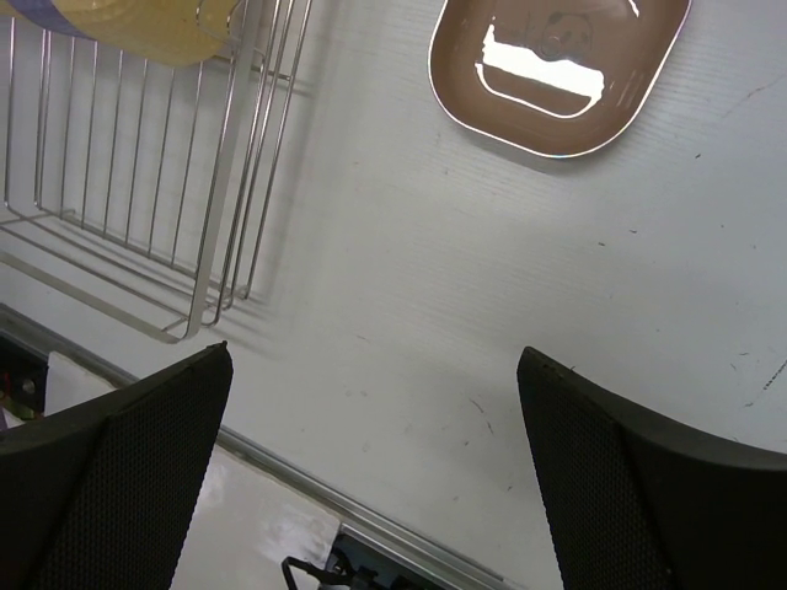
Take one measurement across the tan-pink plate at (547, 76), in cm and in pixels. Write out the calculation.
True size: about 14.8 cm
Edges: (431, 78), (656, 78)
Size in pixels = 656 - 431 = 225 px
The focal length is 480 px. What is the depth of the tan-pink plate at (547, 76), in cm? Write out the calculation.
Distance from the camera = focal length * true size / size in pixels = 480 * 14.8 / 225 = 31.6 cm
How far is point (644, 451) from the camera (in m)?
0.074
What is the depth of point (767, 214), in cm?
30.5
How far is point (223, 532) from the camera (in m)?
0.532
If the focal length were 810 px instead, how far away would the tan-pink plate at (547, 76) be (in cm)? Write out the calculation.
Distance from the camera = focal length * true size / size in pixels = 810 * 14.8 / 225 = 53.3 cm
